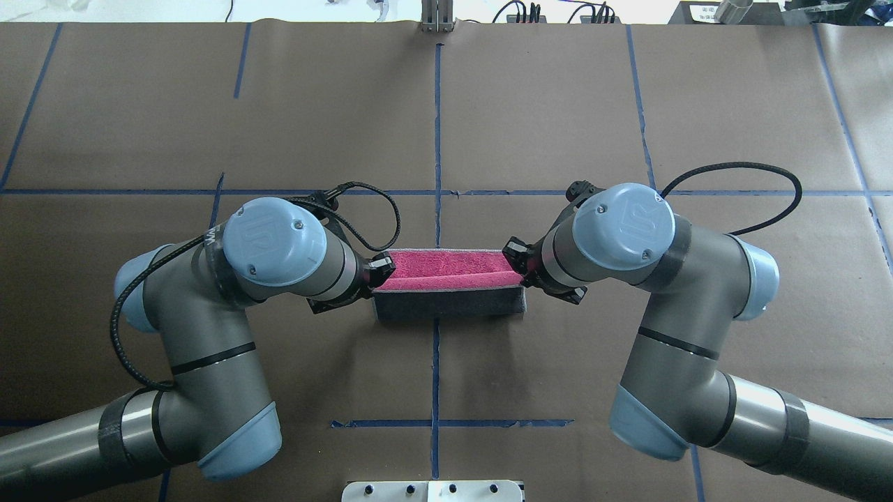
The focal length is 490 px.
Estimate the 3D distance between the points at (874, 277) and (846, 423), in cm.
56.5
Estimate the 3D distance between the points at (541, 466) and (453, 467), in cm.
13.2
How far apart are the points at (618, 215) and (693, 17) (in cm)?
92.2
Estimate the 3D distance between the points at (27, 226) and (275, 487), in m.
0.641
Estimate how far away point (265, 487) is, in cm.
71.8
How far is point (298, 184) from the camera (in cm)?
90.2
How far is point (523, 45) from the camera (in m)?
1.020
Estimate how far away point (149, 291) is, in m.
0.432
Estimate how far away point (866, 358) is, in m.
0.797
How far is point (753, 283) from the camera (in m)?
0.440
